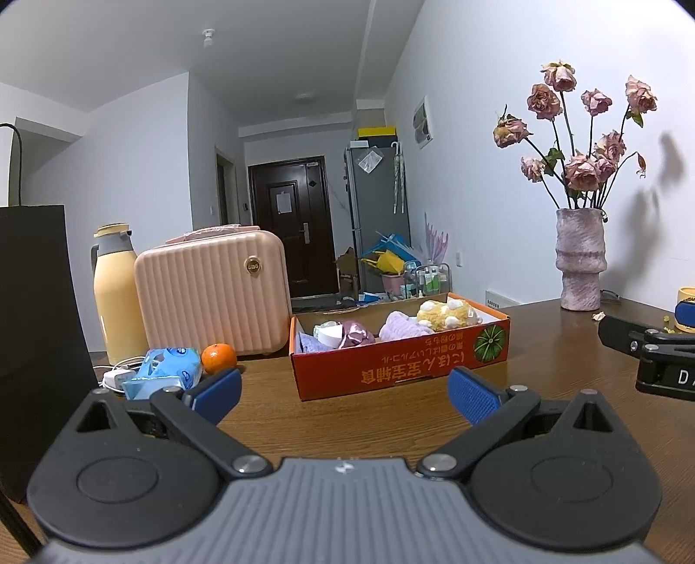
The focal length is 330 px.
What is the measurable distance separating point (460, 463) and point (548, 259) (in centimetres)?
123.7

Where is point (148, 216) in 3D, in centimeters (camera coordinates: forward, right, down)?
(247.0, -176.3, -65.8)

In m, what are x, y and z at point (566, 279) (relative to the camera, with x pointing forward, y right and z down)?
(0.636, 0.517, -0.024)

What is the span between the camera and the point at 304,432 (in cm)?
34.2

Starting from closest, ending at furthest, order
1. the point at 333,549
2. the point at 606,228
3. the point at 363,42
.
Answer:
the point at 333,549, the point at 606,228, the point at 363,42

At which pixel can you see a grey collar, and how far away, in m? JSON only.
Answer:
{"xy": [114, 244], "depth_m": 0.557}

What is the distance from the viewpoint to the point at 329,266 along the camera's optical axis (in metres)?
4.856

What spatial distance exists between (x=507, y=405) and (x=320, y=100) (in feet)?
14.080

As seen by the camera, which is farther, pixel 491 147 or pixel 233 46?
pixel 233 46

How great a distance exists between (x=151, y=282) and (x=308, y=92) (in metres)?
3.625

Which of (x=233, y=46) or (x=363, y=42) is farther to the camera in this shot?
(x=363, y=42)

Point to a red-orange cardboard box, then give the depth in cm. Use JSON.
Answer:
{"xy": [400, 368], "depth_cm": 42.5}

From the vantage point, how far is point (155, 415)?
0.079 m

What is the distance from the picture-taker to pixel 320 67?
8.880 ft

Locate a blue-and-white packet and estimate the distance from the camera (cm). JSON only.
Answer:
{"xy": [170, 368], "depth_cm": 40.8}

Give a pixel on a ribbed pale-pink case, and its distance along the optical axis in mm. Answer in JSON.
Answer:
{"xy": [213, 295], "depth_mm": 553}

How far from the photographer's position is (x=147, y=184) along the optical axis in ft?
7.939

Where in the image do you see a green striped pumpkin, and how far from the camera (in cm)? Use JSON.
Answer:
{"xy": [490, 342], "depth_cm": 44.0}

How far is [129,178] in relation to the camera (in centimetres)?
238.8

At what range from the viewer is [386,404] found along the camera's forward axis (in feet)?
1.266

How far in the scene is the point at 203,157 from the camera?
111.14 inches

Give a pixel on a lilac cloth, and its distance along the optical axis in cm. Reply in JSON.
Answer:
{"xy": [402, 326], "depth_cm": 46.4}

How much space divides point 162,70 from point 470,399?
10.848 feet
